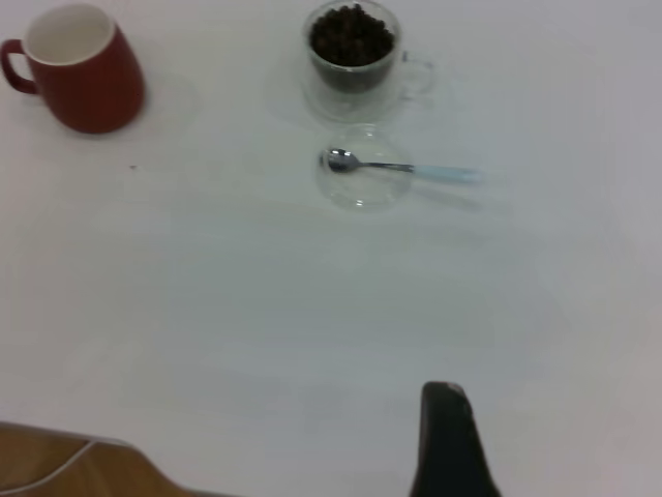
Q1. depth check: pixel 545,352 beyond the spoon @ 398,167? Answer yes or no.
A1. no

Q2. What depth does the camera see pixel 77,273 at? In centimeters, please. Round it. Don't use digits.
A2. fifty-three centimetres

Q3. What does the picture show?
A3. It shows a white tabletop with a red mug, a clear cup of dark brown contents, and a spoon lying on a small clear dish.

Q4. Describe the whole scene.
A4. A white surface holds a red mug at the upper left and a clear glass cup with dark brown contents near the top. Below the glass cup, a small spoon with a light blue handle rests across a clear round dish. A dark part pokes in from the bottom edge, and something brown is in the lower left corner.

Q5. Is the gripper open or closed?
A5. I can't tell, because only one dark finger-like part is clearly visible at the bottom edge.

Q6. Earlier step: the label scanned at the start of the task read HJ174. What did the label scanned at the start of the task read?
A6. It read HJ174.

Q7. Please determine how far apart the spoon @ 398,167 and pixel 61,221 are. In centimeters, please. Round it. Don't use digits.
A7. thirty centimetres

